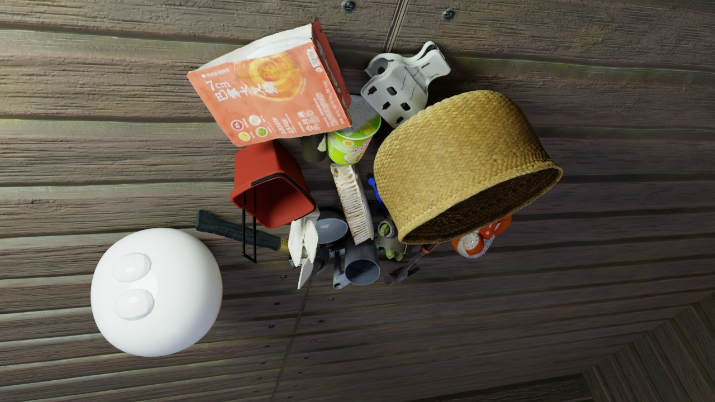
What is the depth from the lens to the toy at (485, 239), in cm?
129.4
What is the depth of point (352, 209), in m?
1.092
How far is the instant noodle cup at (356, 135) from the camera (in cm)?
93.3
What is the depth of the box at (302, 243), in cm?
107.5
